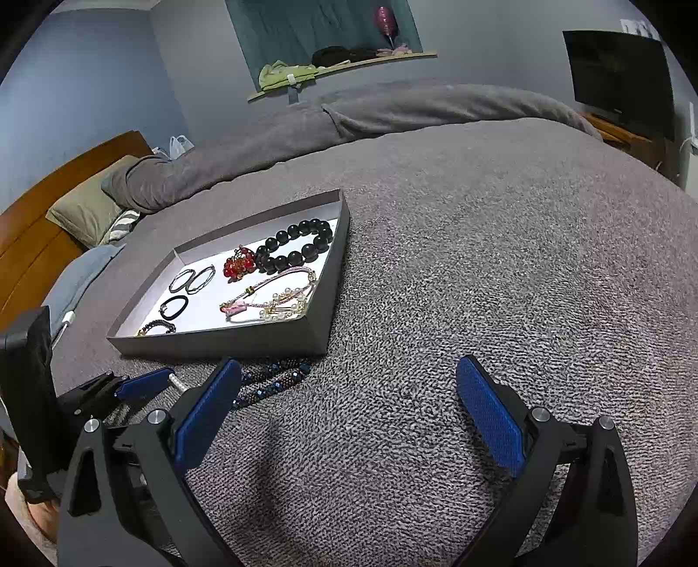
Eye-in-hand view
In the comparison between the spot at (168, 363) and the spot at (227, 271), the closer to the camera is the spot at (168, 363).
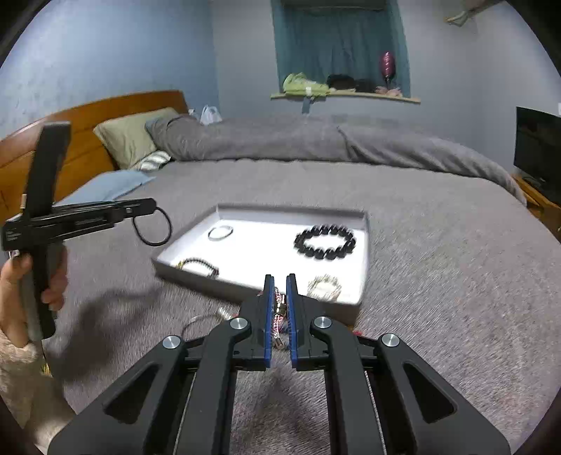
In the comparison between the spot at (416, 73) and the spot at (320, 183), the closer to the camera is the spot at (320, 183).
